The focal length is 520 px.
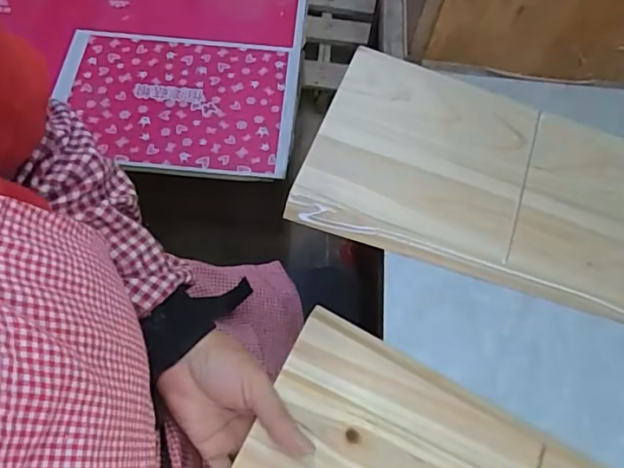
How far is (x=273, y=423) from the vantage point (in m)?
0.379

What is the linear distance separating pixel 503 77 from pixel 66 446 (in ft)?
1.840

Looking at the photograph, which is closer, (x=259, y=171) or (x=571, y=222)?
(x=571, y=222)

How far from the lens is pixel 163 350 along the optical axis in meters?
0.392

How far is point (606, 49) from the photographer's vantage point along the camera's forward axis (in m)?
0.565

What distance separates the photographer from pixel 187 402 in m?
0.385

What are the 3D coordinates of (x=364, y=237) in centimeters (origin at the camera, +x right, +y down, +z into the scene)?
(4.8, 0.3, 48.5)

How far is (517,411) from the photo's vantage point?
430 mm

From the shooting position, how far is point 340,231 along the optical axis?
48.8 cm

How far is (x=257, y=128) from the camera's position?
0.878 meters

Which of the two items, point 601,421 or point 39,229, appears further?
point 601,421

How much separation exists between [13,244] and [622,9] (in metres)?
0.573

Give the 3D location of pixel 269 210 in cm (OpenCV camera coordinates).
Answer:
(-9.7, -5.3, 115.8)

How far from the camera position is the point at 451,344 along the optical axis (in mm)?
452

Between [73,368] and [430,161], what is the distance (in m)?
0.396

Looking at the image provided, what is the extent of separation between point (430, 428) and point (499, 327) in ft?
0.379

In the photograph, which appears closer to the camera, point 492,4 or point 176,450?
point 176,450

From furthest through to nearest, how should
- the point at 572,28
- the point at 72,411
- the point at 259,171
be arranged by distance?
the point at 259,171 → the point at 572,28 → the point at 72,411

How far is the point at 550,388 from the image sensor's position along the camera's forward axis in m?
0.437

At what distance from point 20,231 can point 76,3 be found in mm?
970

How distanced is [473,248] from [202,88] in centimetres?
61.0

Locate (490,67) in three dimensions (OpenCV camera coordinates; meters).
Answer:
(0.198, -0.186, 0.593)

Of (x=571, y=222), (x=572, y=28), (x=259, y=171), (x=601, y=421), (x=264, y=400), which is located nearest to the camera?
(x=264, y=400)
